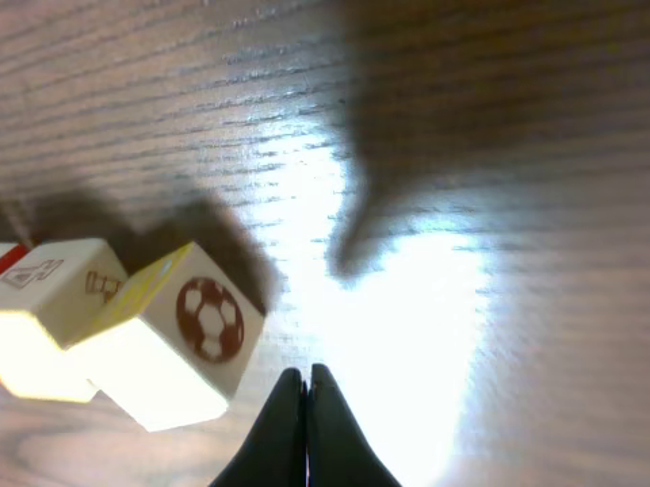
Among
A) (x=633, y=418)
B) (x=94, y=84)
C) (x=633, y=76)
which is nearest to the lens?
(x=633, y=76)

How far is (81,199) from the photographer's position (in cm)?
11.5

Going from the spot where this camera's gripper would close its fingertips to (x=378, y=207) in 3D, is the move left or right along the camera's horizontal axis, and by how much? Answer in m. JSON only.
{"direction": "right", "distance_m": 0.018}

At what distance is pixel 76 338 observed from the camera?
0.339 feet

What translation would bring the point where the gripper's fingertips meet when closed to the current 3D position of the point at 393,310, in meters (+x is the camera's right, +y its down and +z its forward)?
(0.023, -0.017, 0.019)

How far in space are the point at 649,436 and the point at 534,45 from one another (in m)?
0.109

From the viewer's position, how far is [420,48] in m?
0.078

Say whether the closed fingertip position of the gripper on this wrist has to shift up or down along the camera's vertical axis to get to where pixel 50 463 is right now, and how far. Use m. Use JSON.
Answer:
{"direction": "down", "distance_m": 0.083}

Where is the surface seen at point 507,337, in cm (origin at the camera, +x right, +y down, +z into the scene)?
(4.5, 2.3, 11.1)

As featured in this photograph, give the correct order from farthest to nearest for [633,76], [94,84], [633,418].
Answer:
[633,418]
[94,84]
[633,76]

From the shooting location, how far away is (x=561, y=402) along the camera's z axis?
4.74 inches

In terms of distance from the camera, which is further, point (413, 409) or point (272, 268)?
point (413, 409)

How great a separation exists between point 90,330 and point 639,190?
121mm

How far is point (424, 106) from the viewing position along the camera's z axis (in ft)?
0.275

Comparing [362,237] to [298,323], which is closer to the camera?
[362,237]

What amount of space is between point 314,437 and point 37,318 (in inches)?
2.89

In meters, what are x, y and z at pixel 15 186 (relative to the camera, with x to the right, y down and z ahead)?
(-0.087, -0.016, 0.118)

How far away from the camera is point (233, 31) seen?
8.3cm

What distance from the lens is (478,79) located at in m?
0.079

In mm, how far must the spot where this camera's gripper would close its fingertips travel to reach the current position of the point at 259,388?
55

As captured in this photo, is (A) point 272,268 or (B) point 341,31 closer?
(B) point 341,31

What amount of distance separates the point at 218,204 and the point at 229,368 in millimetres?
40

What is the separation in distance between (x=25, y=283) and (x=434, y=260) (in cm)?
10.3

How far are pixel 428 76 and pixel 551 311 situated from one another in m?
0.062

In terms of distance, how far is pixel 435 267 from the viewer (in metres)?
0.104

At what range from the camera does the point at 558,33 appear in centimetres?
7.3

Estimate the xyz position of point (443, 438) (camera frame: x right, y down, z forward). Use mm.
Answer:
(37, 61, 139)
